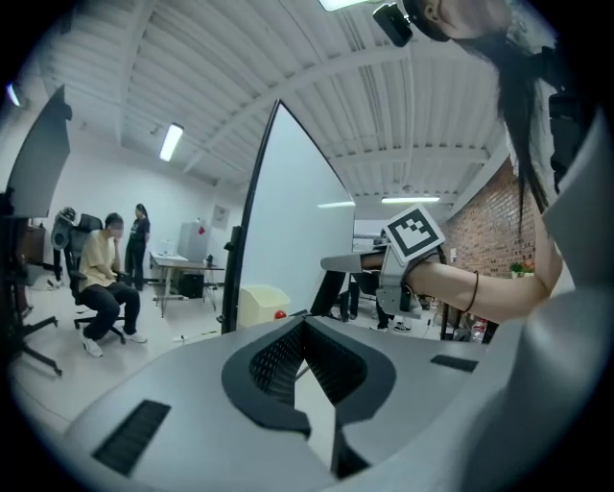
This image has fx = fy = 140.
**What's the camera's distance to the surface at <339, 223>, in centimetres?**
103.8

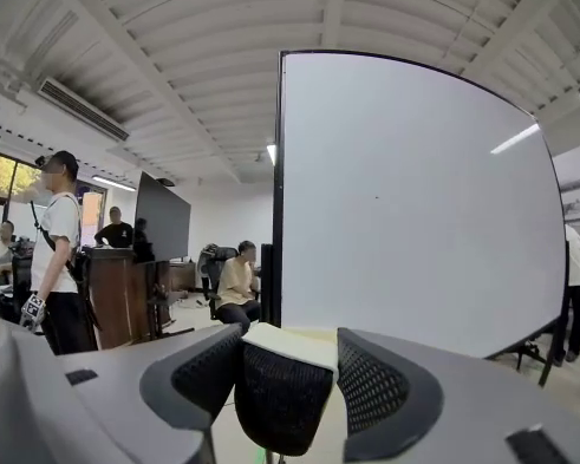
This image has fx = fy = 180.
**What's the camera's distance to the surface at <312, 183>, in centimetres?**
34.8

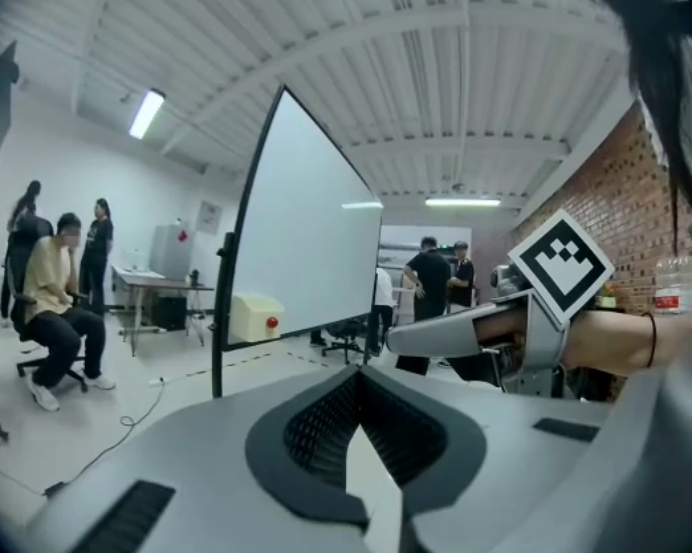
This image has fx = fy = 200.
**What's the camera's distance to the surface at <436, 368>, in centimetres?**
240.7

